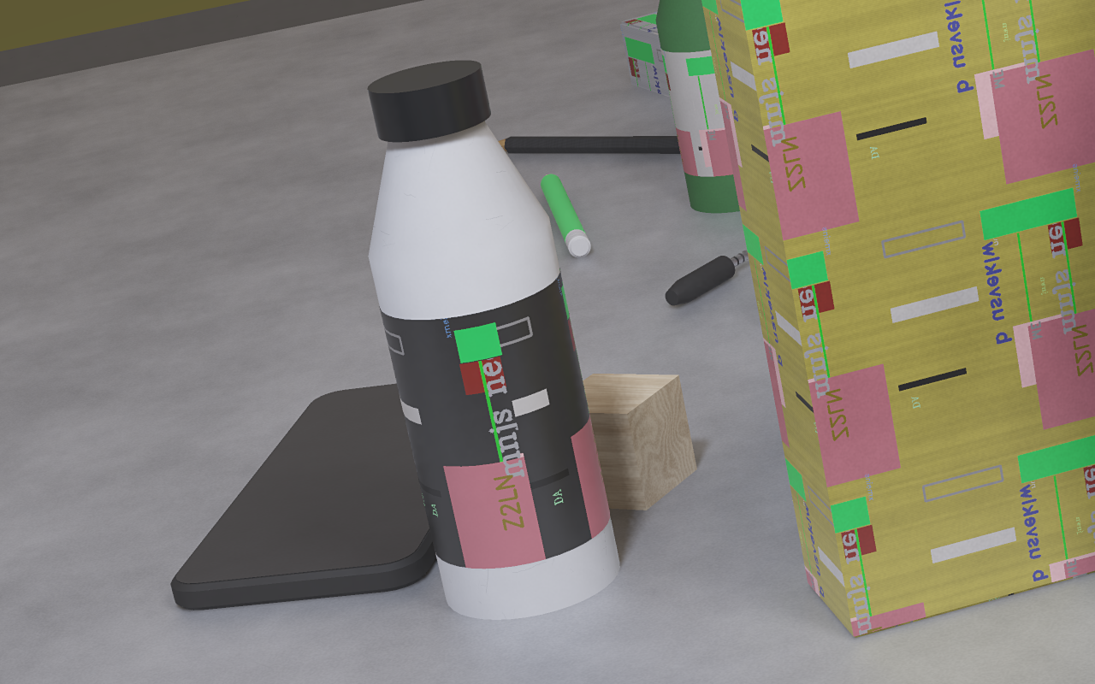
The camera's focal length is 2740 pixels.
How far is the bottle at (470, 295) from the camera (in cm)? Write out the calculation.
Real span ~ 14.8 cm
Edge pixels: (421, 65), (539, 614)
Apparent span = sqrt((539 - 421)**2 + (614 - 65)**2) = 562 px
Distance = focal length * real span / apparent span = 2740 * 14.8 / 562 = 72.2 cm
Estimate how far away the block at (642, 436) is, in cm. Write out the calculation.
Real span ~ 3.9 cm
Edge pixels: (630, 375), (655, 502)
Apparent span = sqrt((655 - 630)**2 + (502 - 375)**2) = 129 px
Distance = focal length * real span / apparent span = 2740 * 3.9 / 129 = 82.8 cm
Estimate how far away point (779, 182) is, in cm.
63.8
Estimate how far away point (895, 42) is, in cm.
63.5
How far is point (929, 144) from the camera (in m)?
0.643
